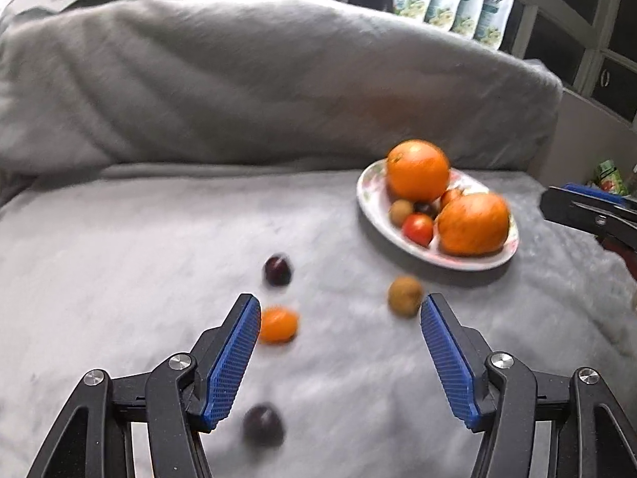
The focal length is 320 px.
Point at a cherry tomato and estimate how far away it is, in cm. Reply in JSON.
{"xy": [417, 227], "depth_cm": 28.1}
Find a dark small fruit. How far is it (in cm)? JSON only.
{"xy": [263, 428], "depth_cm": 13.3}
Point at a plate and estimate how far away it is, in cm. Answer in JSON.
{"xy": [371, 188], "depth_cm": 32.4}
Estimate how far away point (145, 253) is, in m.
0.226
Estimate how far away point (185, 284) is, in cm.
21.5
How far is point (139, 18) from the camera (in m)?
0.203
